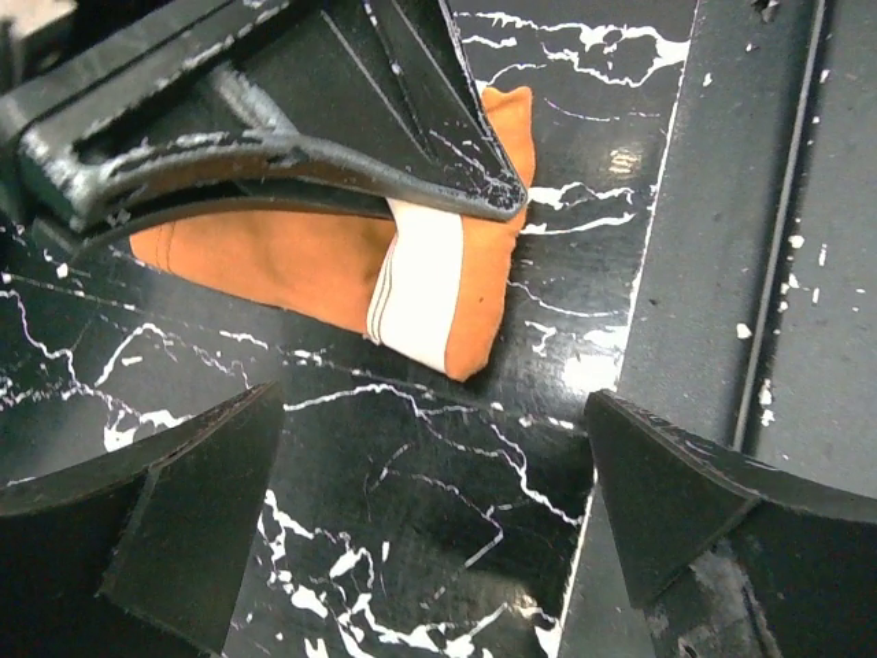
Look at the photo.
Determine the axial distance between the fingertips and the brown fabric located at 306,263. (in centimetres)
6.4 centimeters

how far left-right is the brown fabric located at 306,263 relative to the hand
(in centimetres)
4.8 centimeters left

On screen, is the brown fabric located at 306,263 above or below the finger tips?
above

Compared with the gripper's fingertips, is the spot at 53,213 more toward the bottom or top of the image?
top

